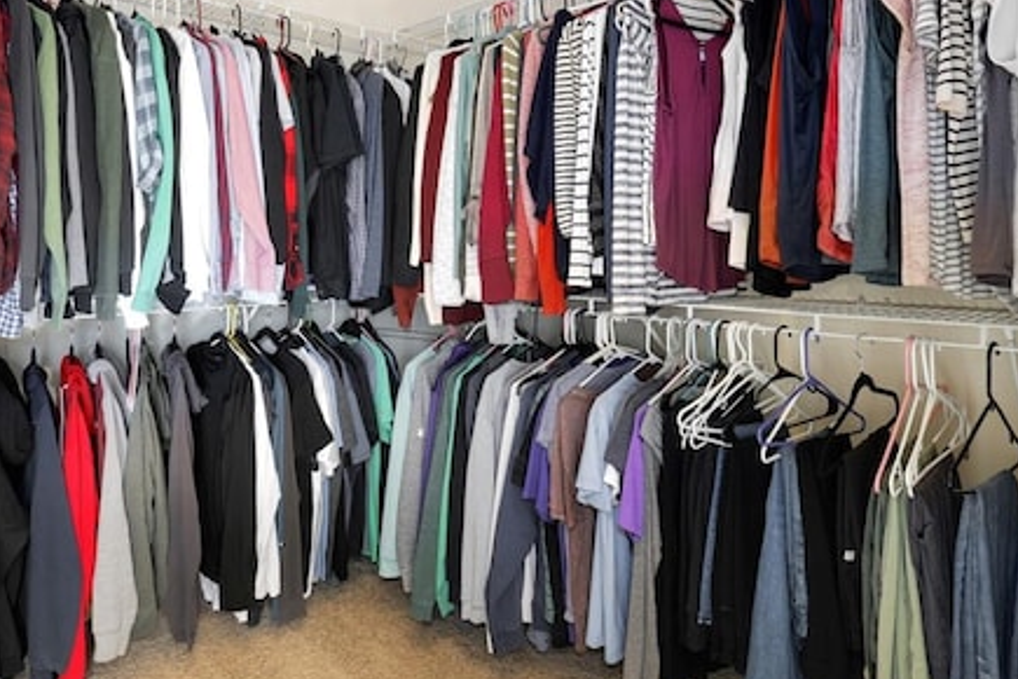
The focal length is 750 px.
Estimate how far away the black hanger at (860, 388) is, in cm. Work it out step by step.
Opposite edges: (868, 372), (838, 433)
Real span ≈ 15.8 cm
Span in pixels = √((868 - 838)² + (433 - 372)²) = 68 px
Depth = focal length × real span / span in pixels = 750 × 15.8 / 68 = 174.3 cm
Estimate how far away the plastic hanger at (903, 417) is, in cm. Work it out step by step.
Opposite edges: (915, 338), (885, 493)
Real span ≈ 34.1 cm
Span in pixels = √((915 - 885)² + (493 - 338)²) = 158 px
Depth = focal length × real span / span in pixels = 750 × 34.1 / 158 = 161.9 cm
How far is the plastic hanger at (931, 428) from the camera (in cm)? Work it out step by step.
Opposite edges: (925, 342), (912, 494)
Real span ≈ 34.5 cm
Span in pixels = √((925 - 912)² + (494 - 342)²) = 153 px
Depth = focal length × real span / span in pixels = 750 × 34.5 / 153 = 169.1 cm
